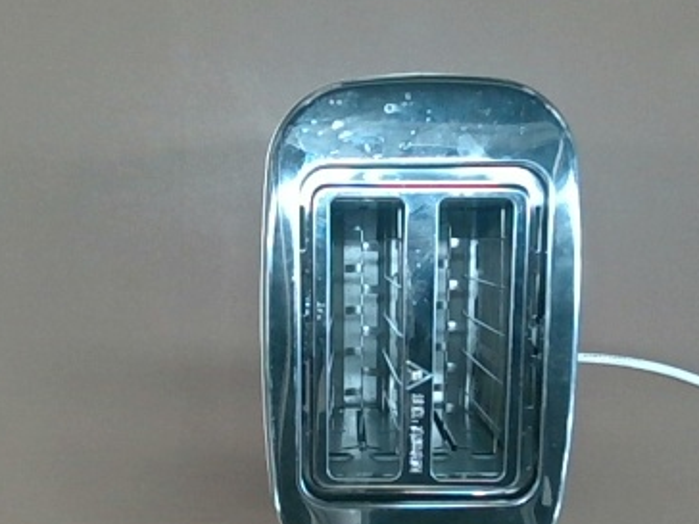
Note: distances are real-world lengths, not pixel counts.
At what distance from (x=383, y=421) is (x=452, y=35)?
28.0 cm

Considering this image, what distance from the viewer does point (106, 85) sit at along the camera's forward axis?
1.752 feet

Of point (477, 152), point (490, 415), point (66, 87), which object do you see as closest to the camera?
point (477, 152)

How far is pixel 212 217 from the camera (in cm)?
53.8

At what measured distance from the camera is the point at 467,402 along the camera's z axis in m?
0.444

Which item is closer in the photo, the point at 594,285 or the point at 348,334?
the point at 348,334

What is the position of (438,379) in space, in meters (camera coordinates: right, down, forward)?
(0.044, 0.059, 0.368)

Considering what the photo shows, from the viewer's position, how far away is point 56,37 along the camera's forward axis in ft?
1.748

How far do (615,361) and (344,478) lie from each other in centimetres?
26.7

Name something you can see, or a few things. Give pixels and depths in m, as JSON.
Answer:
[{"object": "toaster", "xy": [419, 348], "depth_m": 0.364}]

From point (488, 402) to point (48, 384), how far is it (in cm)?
32.7

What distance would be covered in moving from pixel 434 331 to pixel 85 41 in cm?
34.1

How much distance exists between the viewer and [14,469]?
53.9 cm

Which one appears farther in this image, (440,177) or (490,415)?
(490,415)

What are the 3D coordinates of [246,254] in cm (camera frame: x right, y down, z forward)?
(-7.5, -0.5, 53.9)

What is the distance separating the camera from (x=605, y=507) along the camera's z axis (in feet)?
1.804

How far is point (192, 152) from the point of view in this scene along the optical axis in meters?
0.537

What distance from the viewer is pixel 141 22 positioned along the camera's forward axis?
0.534 metres
